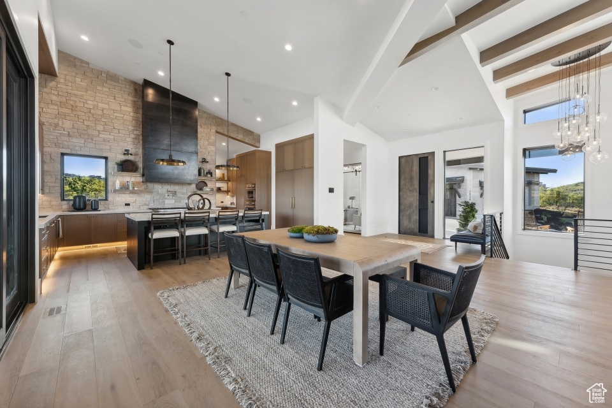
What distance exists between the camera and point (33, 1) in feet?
8.61

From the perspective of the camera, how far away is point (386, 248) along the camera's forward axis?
6.97 feet

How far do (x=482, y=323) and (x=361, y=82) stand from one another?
433cm

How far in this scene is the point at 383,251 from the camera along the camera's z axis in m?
2.03

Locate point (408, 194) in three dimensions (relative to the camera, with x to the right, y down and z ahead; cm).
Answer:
(311, -30, 771)

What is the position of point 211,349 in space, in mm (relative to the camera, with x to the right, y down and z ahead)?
(-692, 1072, 1867)

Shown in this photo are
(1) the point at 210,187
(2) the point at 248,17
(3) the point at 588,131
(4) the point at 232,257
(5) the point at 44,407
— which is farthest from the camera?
(1) the point at 210,187

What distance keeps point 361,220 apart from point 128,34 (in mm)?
6876

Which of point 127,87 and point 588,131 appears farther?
point 127,87

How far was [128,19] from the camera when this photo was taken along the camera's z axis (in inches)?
171

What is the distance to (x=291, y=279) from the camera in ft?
6.01

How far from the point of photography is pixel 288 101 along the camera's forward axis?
242 inches

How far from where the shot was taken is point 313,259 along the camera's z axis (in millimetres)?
1618

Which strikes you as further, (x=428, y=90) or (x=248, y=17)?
(x=428, y=90)

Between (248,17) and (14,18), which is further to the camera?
(248,17)

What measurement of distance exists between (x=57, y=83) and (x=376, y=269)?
25.6 ft

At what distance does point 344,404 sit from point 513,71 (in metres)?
6.39

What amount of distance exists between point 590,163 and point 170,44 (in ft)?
29.6

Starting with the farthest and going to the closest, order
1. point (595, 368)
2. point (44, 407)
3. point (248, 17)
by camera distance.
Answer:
point (248, 17) → point (595, 368) → point (44, 407)

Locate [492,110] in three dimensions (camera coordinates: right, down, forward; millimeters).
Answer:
(4125, -2066, 5613)

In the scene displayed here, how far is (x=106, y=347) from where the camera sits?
1.92 metres

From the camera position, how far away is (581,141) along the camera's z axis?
4.64m

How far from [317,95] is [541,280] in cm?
506
